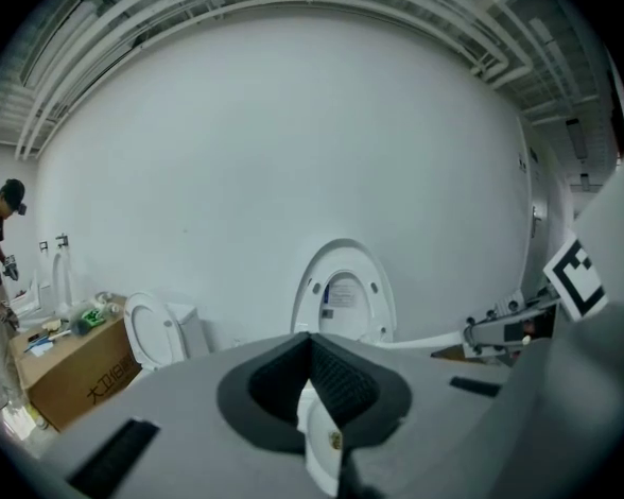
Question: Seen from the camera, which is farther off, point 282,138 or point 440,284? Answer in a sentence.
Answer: Between point 440,284 and point 282,138, the one that lies farther from the camera is point 440,284.

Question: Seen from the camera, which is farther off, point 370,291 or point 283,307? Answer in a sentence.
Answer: Between point 283,307 and point 370,291, the one that lies farther from the camera is point 283,307.

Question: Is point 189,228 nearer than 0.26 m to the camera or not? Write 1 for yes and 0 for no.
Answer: 0

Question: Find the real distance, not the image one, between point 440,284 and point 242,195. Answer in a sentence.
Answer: Between point 440,284 and point 242,195, the distance is 1.153 m.

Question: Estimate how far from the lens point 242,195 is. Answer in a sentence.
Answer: Point 242,195 appears at a camera distance of 0.645 m.

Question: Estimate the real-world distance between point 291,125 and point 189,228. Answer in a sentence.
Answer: Between point 291,125 and point 189,228, the distance is 0.666 m.

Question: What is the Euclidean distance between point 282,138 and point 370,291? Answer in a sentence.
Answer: Between point 282,138 and point 370,291, the distance is 0.749 m.

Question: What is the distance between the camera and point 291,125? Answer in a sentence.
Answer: Relative to the camera, point 291,125 sits at a depth of 0.618 m.

